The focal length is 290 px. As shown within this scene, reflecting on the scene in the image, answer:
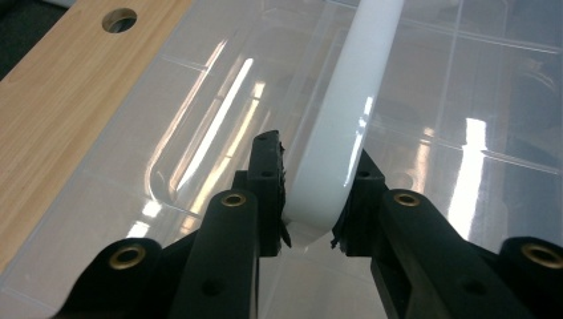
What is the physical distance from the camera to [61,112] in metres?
0.344

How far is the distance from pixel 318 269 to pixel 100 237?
214 millimetres

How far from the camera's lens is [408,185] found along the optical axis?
0.292 metres

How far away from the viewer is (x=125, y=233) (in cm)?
28.3

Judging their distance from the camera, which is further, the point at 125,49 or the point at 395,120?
the point at 125,49

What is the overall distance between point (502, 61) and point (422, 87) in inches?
4.32

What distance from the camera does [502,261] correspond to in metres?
0.062

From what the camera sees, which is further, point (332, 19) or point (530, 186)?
point (332, 19)

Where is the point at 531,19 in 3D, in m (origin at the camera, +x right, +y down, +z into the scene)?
(0.329, -0.185, 0.377)

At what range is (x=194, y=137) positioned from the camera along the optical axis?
0.324m

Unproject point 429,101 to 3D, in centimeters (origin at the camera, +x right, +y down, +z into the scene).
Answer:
(17.1, -6.7, 33.2)

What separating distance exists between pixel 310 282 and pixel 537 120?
0.305 m

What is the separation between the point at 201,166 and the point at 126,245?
252mm

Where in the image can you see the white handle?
[352,100]

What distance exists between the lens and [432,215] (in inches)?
2.77

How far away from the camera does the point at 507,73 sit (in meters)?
0.344

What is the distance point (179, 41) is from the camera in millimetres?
383

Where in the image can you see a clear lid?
(466, 87)
